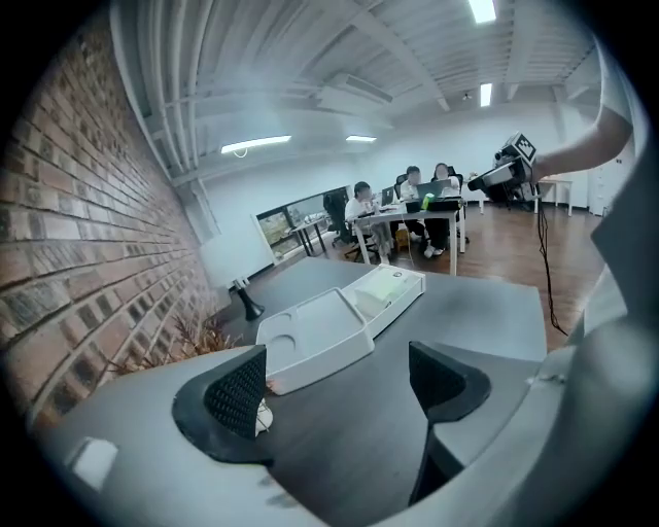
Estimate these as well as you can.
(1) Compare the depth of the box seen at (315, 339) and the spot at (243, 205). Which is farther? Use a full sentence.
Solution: Depth comparison of the box seen at (315, 339) and the spot at (243, 205): the farther is the spot at (243, 205).
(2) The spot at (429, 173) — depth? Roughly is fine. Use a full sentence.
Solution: The range from the camera to the spot at (429, 173) is 3.2 m.
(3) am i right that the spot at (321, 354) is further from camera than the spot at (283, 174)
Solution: No.
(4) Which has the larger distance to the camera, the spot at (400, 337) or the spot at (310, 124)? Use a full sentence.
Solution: Between the spot at (400, 337) and the spot at (310, 124), the object deeper in the scene is the spot at (310, 124).
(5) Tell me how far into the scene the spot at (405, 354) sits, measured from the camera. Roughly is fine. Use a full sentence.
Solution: From where the picture was taken, the spot at (405, 354) is about 0.3 m away.
